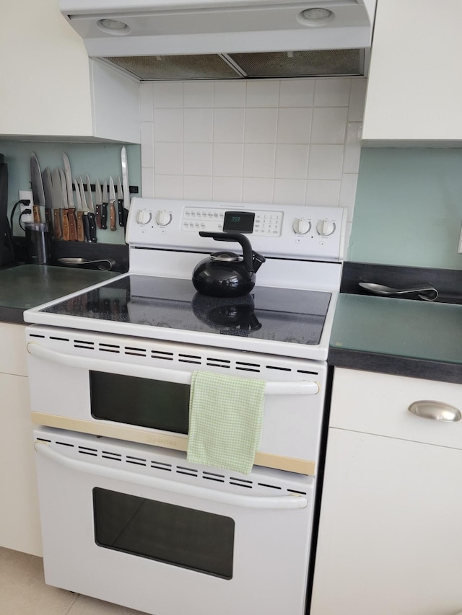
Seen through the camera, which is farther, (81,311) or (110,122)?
(110,122)

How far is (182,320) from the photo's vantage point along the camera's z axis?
1.14 metres

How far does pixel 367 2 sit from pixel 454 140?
1.31 ft

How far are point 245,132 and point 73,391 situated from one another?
102 cm

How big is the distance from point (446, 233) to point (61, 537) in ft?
4.90

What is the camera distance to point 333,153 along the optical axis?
1503mm

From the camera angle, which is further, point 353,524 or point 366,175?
point 366,175

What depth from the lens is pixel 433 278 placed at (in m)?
1.48

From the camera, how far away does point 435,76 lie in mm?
1107

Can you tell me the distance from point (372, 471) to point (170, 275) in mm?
925

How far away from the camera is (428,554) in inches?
43.2

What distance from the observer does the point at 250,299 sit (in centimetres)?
136

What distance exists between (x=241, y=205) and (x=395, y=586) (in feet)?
3.90

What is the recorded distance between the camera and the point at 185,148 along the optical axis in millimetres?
1645

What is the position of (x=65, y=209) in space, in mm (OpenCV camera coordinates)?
(-642, -381, 1768)

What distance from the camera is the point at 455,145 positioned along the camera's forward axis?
1354 millimetres

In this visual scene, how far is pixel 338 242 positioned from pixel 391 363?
57cm

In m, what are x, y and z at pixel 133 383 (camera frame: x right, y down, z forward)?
(-0.24, 0.19, 1.14)

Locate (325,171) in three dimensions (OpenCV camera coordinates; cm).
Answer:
(32, -45, 152)

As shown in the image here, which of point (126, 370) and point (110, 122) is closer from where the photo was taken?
point (126, 370)

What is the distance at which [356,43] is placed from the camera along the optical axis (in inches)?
43.8
